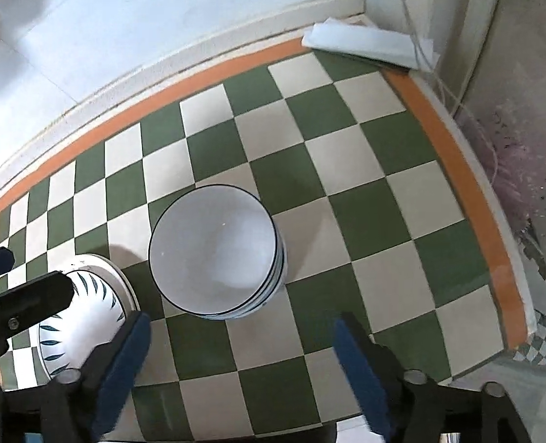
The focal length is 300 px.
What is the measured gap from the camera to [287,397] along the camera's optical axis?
27.5 cm

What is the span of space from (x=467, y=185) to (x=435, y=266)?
0.107 meters

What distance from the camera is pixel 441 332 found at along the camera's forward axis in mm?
265

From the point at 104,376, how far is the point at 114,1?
1.502 feet

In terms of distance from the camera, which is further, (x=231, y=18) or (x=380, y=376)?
(x=231, y=18)

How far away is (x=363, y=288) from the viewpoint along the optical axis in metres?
0.297

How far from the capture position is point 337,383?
0.271 m

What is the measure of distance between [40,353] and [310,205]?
0.417 meters

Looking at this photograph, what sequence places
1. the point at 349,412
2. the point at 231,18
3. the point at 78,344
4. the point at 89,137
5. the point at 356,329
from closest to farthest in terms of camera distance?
1. the point at 356,329
2. the point at 349,412
3. the point at 78,344
4. the point at 231,18
5. the point at 89,137

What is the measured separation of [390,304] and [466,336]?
0.099 metres

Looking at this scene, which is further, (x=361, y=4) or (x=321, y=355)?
(x=361, y=4)

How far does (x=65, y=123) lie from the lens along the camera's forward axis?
17.64 inches

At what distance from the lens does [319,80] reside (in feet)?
1.261

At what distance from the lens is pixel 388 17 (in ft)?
1.301

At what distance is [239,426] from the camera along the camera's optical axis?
27.2cm

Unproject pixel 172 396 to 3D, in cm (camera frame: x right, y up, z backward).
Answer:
(-11.4, -20.6, -29.5)

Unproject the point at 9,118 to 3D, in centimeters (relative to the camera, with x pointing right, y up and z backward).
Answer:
(-48.7, 20.5, -37.8)

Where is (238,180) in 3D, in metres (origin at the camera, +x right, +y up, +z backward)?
(-0.042, 0.050, -0.362)

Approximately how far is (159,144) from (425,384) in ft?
1.407

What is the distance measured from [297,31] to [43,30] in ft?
1.313

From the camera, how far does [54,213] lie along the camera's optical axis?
16.67 inches

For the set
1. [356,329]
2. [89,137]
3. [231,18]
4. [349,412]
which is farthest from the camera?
[89,137]

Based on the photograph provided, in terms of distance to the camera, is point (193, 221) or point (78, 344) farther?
point (78, 344)
